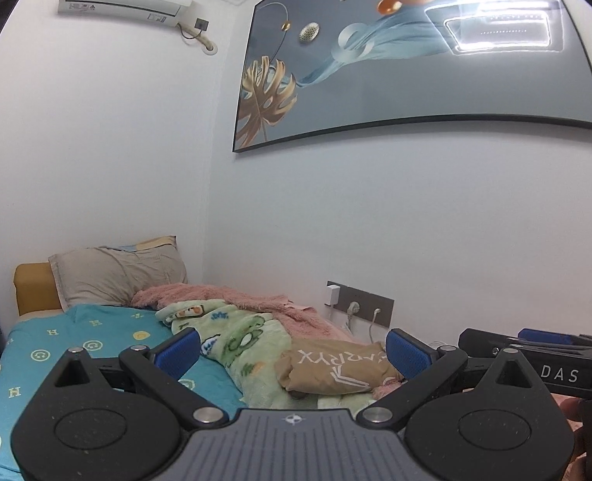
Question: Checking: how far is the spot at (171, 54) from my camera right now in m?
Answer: Around 1.30 metres

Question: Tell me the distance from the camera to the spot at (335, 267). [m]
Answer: Around 0.92 metres

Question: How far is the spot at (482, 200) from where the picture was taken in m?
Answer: Around 0.60 metres

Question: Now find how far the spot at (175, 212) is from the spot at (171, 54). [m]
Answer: Around 0.95 metres

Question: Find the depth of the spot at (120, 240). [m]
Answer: Around 1.28 metres

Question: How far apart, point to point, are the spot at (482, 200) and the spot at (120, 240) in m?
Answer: Around 1.51 metres

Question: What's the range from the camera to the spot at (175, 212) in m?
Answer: Around 1.48 metres

